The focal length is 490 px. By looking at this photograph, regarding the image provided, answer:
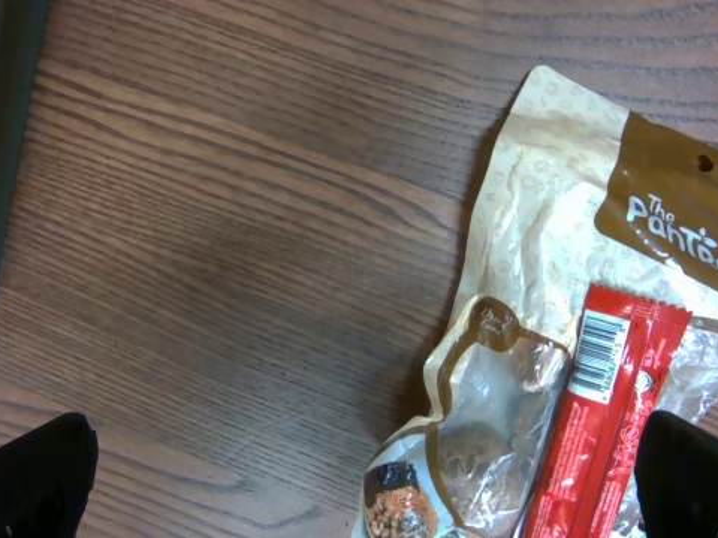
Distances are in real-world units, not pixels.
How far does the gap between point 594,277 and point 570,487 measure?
0.083m

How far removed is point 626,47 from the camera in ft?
0.657

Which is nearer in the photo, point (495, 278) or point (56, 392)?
point (495, 278)

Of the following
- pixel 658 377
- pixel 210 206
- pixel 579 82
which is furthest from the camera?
pixel 210 206

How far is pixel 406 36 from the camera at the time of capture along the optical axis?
0.208 meters

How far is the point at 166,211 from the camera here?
22.8 centimetres

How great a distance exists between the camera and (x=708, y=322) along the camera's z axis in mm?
182

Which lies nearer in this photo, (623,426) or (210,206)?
(623,426)

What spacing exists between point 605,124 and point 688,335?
9.0cm

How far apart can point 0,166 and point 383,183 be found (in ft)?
0.567

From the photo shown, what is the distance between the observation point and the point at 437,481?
19.9 centimetres

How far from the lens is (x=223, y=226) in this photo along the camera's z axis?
0.742ft

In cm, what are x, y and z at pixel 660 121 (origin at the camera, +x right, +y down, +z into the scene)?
(12.6, -6.2, 20.3)

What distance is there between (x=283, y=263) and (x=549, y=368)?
0.402ft

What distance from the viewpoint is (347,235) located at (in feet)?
0.726

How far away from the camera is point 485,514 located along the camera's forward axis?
0.196m

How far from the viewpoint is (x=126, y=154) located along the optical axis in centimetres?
22.6

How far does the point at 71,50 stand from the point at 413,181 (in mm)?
170

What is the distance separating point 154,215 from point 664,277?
8.59 inches

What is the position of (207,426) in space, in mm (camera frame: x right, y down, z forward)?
(-76, 79, 240)

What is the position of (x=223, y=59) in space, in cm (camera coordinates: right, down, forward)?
(-6.1, -9.4, 21.6)

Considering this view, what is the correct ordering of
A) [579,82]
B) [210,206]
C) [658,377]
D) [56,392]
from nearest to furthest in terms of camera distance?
1. [658,377]
2. [579,82]
3. [210,206]
4. [56,392]

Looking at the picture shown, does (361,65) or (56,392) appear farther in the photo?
(56,392)
